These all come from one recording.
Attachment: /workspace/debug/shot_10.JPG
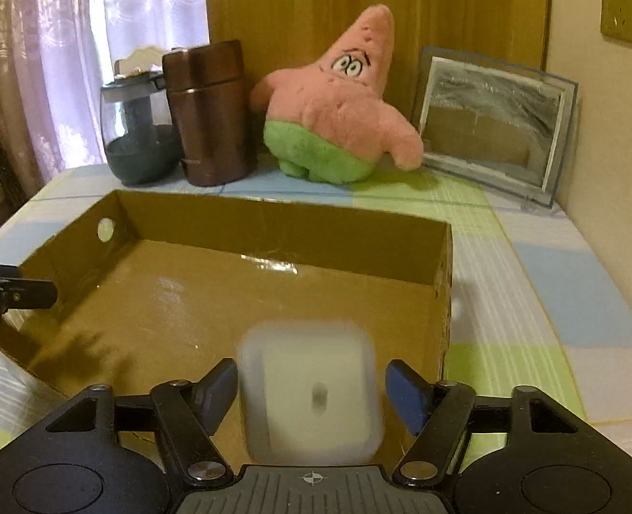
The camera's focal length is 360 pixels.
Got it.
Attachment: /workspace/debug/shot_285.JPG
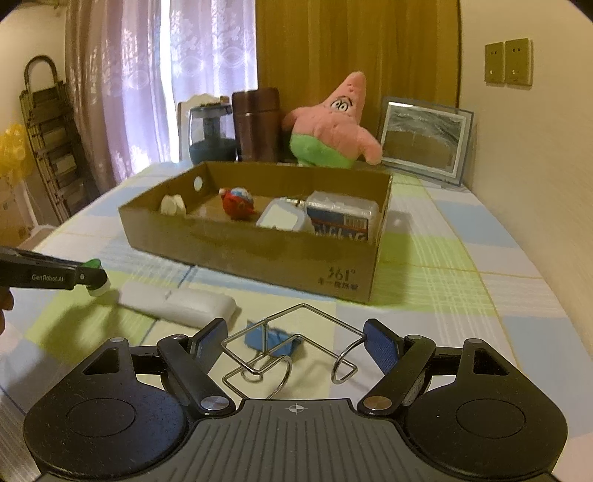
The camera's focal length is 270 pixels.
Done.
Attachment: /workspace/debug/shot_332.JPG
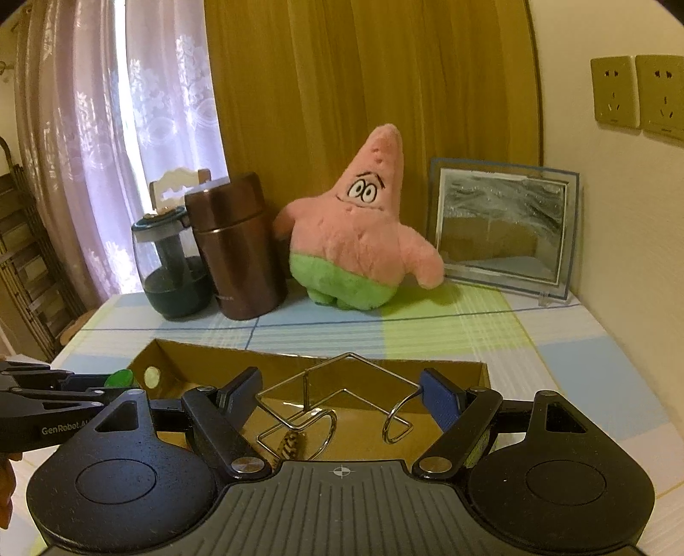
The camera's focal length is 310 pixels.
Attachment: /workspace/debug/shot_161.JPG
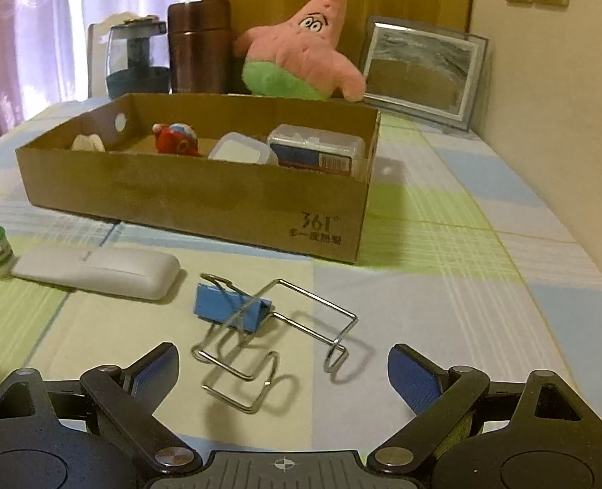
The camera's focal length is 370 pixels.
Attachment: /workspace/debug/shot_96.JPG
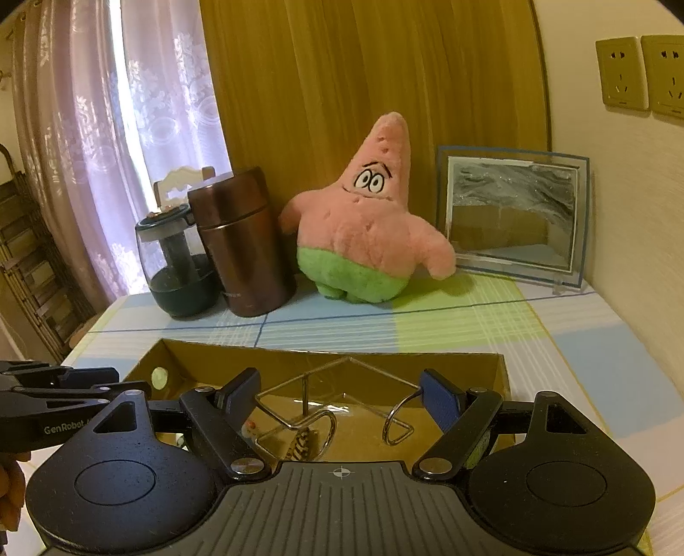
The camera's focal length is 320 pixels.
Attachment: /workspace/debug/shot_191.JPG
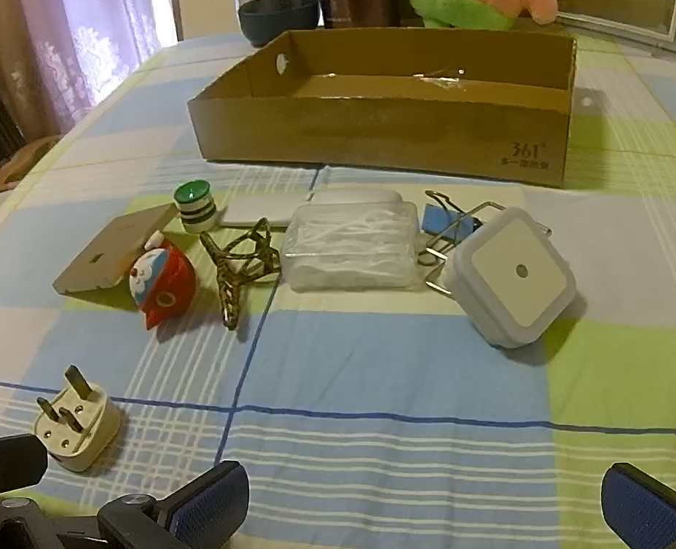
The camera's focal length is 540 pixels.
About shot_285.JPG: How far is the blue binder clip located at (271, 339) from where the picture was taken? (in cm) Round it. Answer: 20
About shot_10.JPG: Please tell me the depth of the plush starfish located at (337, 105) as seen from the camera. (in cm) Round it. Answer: 38
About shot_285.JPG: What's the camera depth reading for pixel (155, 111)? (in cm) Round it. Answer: 139
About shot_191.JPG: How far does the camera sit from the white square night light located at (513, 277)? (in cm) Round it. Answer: 28
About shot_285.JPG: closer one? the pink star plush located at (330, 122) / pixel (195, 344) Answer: pixel (195, 344)
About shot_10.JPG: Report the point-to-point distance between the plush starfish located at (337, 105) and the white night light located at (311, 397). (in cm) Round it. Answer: 34
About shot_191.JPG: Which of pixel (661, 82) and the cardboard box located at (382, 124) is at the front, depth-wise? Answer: cardboard box located at (382, 124)
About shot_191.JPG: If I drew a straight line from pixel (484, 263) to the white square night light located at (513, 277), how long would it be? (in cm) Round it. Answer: 2
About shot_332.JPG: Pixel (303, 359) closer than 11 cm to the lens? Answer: no
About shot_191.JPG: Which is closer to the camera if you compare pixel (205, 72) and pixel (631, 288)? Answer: pixel (631, 288)
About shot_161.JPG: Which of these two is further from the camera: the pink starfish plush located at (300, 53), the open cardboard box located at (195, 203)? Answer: pink starfish plush
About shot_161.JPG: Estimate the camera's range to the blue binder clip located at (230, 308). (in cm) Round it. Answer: 21
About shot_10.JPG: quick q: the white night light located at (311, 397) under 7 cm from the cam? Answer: no
